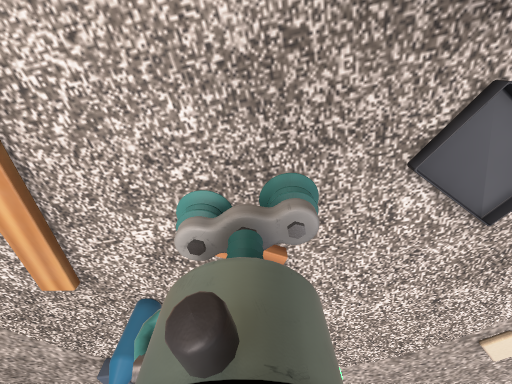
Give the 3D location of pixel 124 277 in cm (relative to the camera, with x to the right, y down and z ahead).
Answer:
(-30.1, 19.6, 54.3)

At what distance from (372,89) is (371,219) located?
0.243 metres

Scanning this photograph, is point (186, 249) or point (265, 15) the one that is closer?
point (186, 249)

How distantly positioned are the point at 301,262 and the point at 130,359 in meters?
0.393

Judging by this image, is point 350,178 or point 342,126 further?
point 350,178

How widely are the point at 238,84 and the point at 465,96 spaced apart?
336 mm

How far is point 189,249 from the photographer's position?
0.112m

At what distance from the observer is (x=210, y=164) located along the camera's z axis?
1.319 ft

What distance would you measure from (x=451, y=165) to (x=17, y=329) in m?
1.092

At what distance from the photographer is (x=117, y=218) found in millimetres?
457

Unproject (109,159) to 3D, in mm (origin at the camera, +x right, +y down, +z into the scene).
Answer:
(-244, -54, 395)

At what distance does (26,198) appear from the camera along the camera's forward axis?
0.417 meters

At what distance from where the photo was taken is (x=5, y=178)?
0.385 m

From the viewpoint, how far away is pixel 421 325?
2.150 ft

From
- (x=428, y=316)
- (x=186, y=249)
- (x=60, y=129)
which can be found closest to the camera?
(x=186, y=249)

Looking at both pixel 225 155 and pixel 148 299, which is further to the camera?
pixel 148 299

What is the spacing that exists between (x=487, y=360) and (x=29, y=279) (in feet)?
4.342

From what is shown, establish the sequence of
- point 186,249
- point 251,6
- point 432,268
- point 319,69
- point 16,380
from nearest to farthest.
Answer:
point 186,249
point 251,6
point 319,69
point 432,268
point 16,380

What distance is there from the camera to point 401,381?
2.725 ft

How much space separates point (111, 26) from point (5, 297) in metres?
0.684

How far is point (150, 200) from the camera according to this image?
0.437 meters

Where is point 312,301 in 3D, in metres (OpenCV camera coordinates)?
(0.015, 0.030, 0.065)

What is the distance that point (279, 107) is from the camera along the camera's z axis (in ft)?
1.168
